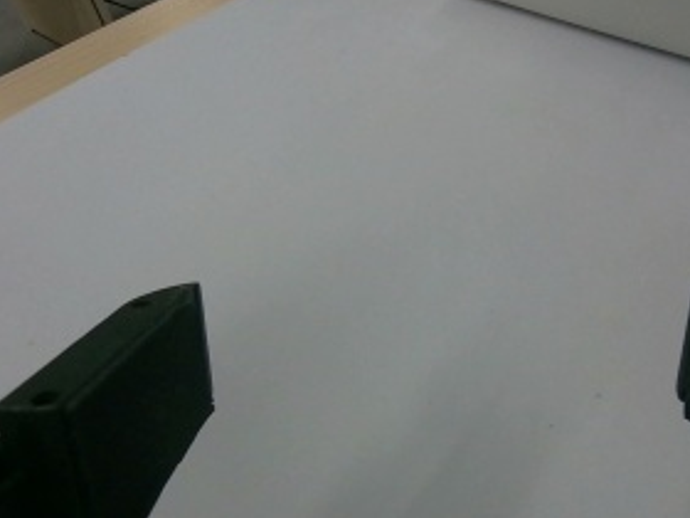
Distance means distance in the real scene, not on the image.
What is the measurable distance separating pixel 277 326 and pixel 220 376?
0.029 metres

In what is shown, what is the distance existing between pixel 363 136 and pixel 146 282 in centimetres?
13.4

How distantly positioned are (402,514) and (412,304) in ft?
0.269

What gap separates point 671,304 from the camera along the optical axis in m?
0.202

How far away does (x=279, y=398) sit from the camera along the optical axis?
19.9cm

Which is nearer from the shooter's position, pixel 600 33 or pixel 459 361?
pixel 459 361

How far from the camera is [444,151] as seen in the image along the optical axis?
0.918 ft

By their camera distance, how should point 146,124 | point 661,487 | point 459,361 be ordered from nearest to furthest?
point 661,487, point 459,361, point 146,124

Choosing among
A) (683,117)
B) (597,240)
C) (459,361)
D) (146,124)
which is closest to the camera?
(459,361)

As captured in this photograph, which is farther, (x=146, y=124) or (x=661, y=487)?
(x=146, y=124)

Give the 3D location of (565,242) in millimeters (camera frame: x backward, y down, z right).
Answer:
(-229, -7, 98)

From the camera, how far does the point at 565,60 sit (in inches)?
12.66

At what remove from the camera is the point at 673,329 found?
0.639 ft

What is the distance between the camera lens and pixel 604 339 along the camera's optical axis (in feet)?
0.645

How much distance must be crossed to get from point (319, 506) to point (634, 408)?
11.4 centimetres

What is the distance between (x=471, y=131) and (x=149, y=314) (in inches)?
9.41

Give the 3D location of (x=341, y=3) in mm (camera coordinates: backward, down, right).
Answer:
(-403, -190, -2)

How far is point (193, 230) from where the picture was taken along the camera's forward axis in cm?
26.2

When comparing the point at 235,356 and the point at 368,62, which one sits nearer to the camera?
the point at 235,356

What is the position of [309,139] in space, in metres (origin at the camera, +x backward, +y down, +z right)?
(-0.300, -0.066, -0.019)

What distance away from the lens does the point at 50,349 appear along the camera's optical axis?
22.6 centimetres

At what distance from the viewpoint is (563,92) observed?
11.86 inches

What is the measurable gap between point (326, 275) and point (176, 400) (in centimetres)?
15.2
